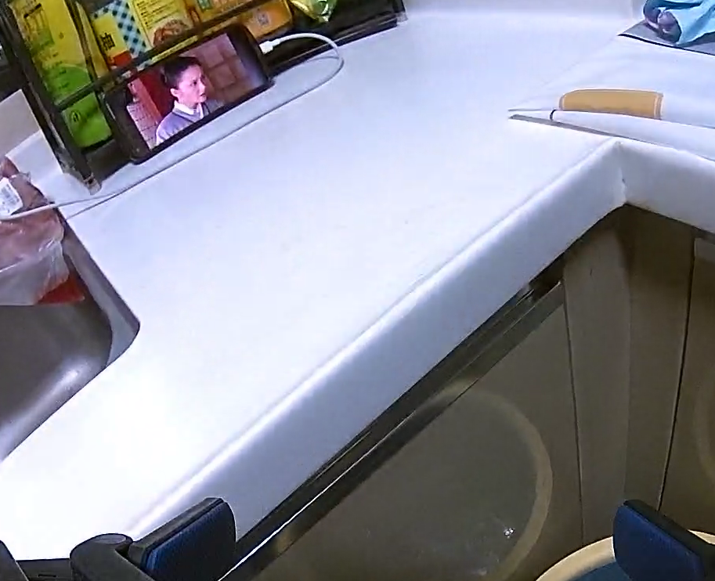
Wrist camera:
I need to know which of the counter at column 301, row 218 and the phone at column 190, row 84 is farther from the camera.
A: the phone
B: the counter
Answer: A
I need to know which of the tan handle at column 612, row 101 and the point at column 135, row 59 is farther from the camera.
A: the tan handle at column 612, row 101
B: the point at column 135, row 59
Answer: B
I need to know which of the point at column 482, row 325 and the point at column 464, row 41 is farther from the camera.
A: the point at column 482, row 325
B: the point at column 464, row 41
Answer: B
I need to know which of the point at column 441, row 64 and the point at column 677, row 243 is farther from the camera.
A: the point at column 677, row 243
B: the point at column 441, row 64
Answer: B
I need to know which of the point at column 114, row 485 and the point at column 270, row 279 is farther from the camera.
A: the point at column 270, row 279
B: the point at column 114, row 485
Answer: A
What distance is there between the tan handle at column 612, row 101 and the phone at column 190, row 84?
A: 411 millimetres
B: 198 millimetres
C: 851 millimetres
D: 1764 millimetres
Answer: A
